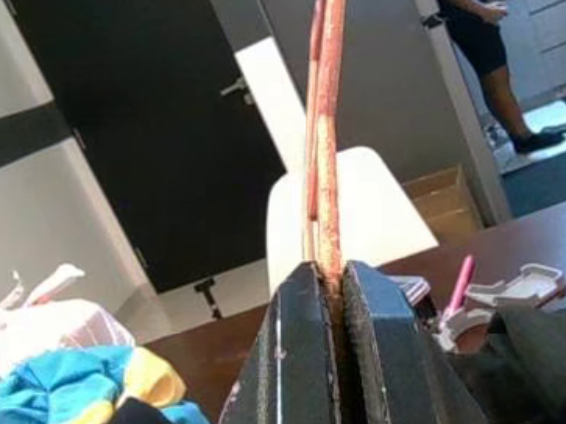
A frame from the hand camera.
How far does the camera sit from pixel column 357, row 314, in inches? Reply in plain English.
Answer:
Around 3.6 inches.
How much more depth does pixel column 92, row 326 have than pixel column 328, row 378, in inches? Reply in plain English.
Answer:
25.4 inches farther.
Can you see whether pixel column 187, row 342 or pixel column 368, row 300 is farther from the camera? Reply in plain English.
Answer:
Farther: pixel column 187, row 342
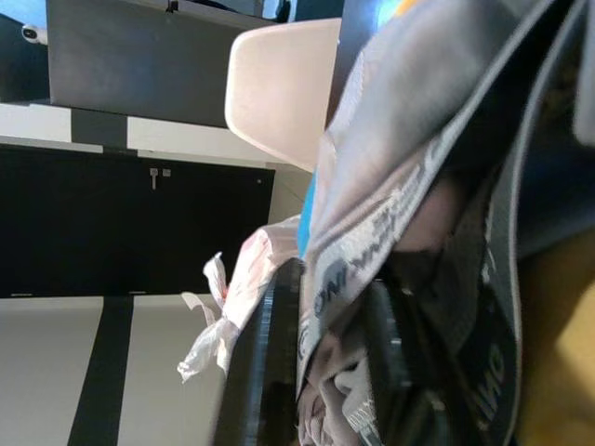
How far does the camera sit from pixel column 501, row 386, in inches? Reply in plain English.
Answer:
Around 3.1 inches.
